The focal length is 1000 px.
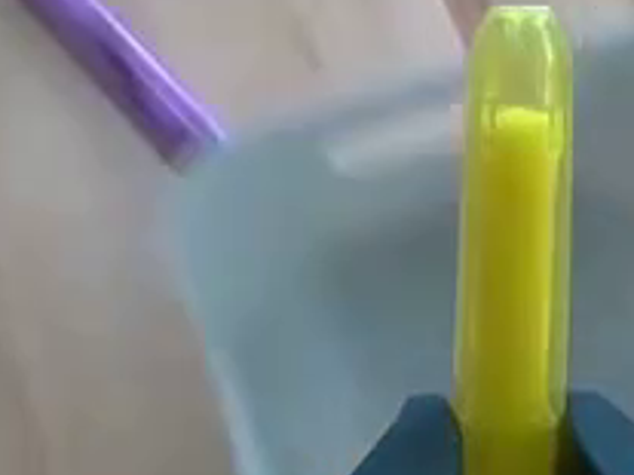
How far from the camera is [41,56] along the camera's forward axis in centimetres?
31.2

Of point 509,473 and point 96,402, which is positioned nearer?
point 509,473

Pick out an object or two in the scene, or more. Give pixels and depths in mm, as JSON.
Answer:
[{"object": "yellow marker", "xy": [516, 265], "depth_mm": 94}]

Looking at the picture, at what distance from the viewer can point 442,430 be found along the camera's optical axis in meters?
0.093

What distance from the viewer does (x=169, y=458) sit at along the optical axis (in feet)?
0.884

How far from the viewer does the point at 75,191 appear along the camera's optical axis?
0.297 meters

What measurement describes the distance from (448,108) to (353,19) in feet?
0.324

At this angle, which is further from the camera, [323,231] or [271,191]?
[323,231]

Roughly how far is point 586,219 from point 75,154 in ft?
0.491

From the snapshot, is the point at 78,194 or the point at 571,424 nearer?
the point at 571,424

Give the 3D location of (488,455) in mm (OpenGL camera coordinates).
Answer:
(17, -21, -95)

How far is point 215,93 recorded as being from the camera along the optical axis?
30.6 centimetres

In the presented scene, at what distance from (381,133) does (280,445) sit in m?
0.092

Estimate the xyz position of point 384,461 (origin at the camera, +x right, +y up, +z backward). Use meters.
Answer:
(0.006, -0.019, -0.086)

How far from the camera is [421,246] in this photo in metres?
0.275

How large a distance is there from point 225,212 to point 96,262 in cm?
8.2

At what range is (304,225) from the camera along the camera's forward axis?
24.7cm

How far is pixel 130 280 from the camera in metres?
0.287
